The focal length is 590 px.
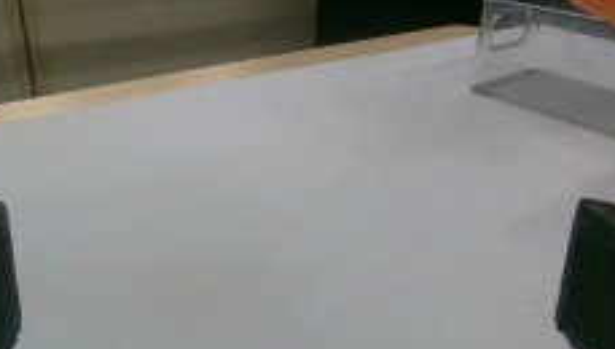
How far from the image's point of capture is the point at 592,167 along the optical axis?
373mm

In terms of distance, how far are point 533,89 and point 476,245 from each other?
20.2 centimetres

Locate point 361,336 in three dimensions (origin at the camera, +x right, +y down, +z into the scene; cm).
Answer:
(2.0, 6.2, 22.7)

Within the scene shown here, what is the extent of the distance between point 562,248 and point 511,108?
0.185 m

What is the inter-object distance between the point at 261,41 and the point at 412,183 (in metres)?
1.591

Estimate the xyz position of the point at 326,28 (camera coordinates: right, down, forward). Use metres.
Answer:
(0.044, -0.385, 1.567)

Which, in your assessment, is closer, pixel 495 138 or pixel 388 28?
pixel 495 138

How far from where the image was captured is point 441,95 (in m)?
0.469

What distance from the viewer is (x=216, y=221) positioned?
289mm

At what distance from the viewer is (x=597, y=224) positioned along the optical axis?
9.1 centimetres

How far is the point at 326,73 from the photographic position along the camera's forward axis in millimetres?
502

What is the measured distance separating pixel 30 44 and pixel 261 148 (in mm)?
1255

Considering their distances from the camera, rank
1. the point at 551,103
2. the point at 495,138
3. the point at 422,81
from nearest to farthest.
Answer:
the point at 495,138
the point at 551,103
the point at 422,81

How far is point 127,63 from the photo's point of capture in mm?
1582

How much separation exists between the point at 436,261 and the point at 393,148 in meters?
0.118

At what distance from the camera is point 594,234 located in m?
0.092

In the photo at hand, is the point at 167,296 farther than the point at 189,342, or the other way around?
the point at 167,296

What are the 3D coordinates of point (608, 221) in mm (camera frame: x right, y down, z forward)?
(43, 7, 89)

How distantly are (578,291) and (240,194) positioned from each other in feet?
0.767

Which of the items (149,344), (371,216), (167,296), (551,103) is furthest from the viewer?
(551,103)

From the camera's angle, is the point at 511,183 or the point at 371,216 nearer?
the point at 371,216

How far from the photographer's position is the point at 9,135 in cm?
35.8

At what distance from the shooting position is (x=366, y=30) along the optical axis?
158.8cm
